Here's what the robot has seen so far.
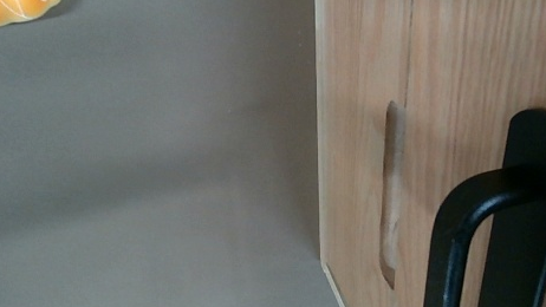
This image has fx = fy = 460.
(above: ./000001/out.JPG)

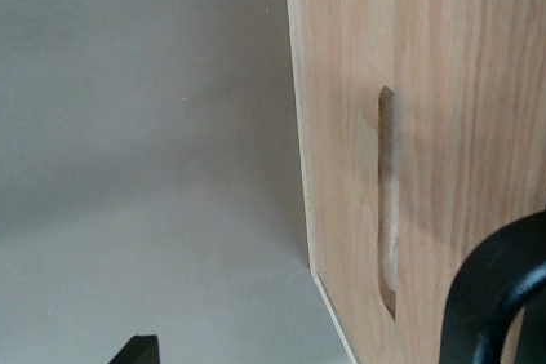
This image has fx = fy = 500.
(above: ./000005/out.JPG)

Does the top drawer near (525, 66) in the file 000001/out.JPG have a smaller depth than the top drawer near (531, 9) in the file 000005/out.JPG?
No
